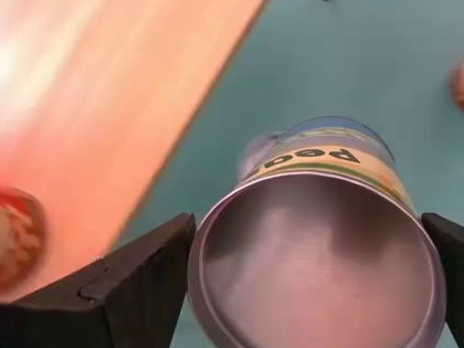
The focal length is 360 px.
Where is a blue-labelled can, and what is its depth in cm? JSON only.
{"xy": [318, 245], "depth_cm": 10.5}
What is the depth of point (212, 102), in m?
0.392
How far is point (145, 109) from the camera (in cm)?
23.5
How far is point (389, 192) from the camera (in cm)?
8.6
